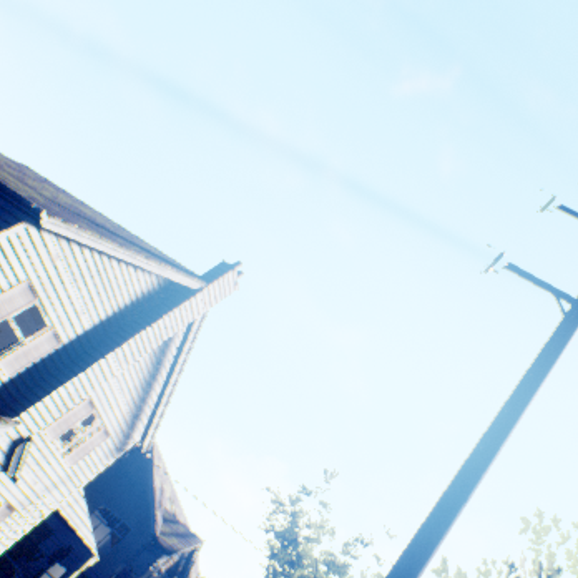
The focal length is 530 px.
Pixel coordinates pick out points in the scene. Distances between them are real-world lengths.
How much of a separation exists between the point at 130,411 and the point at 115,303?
4842 millimetres

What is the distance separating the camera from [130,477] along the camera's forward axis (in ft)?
117

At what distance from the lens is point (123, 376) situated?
1873cm

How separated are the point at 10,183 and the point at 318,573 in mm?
35311

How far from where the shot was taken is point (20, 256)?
14.1 meters

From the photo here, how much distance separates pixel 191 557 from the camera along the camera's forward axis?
35.0 m

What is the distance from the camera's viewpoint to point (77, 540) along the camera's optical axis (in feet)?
75.4

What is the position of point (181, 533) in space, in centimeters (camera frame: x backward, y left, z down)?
(-3431, 688, 1611)

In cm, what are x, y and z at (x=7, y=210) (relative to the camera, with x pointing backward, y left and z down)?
(-1420, 644, -168)

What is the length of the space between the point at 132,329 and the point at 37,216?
4.92 m

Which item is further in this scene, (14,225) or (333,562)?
(333,562)

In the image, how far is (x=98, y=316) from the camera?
16.8 metres

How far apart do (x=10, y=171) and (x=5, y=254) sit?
5.78 metres

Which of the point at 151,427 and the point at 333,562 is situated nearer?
the point at 151,427

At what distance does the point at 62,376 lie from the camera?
1631cm

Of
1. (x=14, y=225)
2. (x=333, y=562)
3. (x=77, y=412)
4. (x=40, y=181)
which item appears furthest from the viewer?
(x=333, y=562)

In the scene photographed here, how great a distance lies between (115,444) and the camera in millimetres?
20016

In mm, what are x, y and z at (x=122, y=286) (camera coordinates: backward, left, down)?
(-16946, 4777, 89)

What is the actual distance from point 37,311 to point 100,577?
20494mm

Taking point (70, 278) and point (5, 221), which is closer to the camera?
point (5, 221)

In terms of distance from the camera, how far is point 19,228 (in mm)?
13787

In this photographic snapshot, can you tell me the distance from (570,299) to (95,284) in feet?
44.0

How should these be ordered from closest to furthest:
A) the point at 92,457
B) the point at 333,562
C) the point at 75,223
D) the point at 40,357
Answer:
the point at 75,223
the point at 40,357
the point at 92,457
the point at 333,562
